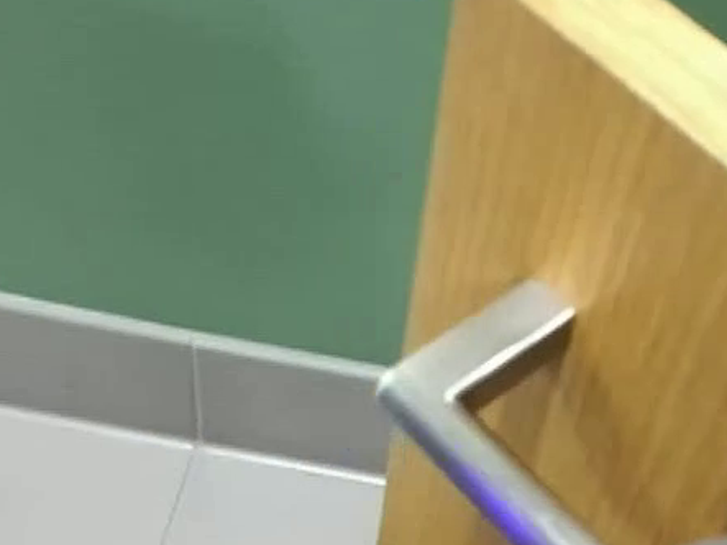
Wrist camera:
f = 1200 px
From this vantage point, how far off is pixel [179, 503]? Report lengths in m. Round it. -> 1.05 m
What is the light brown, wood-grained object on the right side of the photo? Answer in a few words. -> A wooden door
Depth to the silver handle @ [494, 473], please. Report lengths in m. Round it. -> 0.18 m
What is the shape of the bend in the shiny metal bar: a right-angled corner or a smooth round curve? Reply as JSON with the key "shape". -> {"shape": "right-angled corner"}
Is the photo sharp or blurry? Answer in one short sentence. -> The photo is somewhat blurry, with soft detail.
